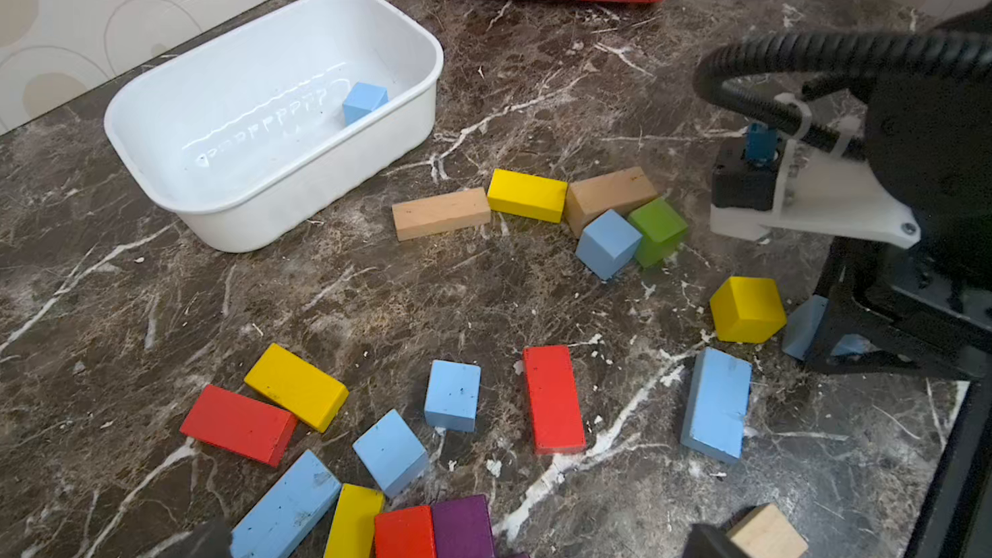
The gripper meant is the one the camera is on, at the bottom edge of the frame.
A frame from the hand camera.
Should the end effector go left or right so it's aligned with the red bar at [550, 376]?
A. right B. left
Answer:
A
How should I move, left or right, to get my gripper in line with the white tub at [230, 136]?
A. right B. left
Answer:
B
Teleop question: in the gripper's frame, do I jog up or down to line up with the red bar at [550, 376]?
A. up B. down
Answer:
B
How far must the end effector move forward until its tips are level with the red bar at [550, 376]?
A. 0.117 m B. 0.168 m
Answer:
B
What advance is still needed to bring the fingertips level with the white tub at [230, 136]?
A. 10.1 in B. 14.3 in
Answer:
B
